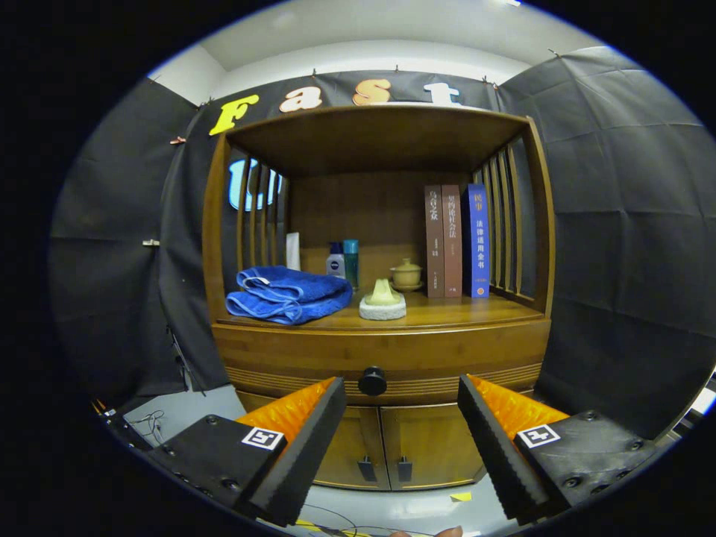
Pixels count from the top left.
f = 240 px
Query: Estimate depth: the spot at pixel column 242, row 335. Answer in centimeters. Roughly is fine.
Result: Estimated at 34 cm.
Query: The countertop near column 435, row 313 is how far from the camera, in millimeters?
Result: It's 367 mm away.
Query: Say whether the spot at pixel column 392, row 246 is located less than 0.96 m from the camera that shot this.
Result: yes
